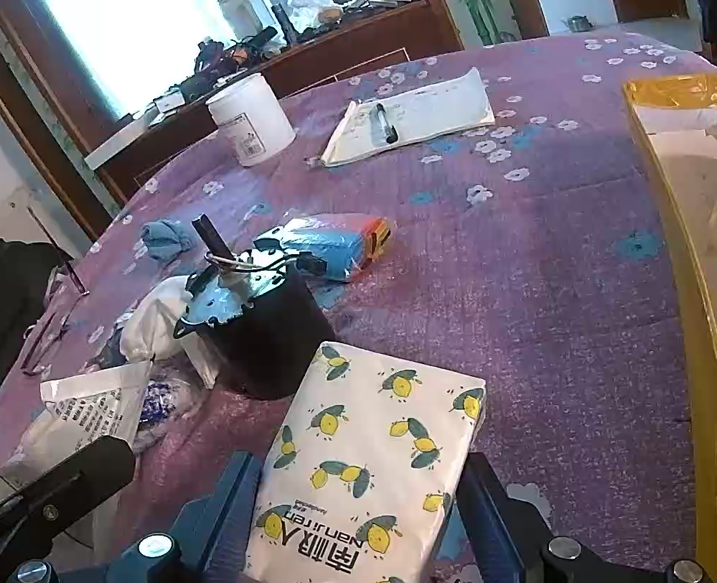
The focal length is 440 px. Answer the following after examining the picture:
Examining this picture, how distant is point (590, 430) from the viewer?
13.3 centimetres

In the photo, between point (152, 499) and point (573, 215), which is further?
point (573, 215)

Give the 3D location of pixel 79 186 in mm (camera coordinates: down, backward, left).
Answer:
(-461, -1499, 1121)

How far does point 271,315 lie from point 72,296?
1.495ft

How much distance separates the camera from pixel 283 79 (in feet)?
3.72

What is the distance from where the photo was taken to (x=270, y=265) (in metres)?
0.20

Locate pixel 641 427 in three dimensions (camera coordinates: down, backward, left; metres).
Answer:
(0.044, -0.124, -0.098)

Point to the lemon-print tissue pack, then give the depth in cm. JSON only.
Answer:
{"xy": [363, 482], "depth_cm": 9.8}

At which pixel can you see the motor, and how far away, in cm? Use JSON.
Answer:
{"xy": [270, 344], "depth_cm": 19.4}

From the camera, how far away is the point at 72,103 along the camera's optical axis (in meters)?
1.26

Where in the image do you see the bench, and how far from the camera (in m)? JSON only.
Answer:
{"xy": [541, 294], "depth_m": 0.191}

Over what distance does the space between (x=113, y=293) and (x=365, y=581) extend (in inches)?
18.08

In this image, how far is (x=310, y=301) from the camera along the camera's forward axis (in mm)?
211

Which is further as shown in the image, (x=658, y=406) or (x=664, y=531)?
(x=658, y=406)

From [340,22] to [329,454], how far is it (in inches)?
50.13

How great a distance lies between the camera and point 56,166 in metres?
1.40

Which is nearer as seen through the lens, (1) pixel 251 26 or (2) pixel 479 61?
(2) pixel 479 61

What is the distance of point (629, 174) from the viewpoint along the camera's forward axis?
0.23m

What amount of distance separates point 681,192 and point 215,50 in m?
1.35

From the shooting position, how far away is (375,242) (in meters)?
0.27
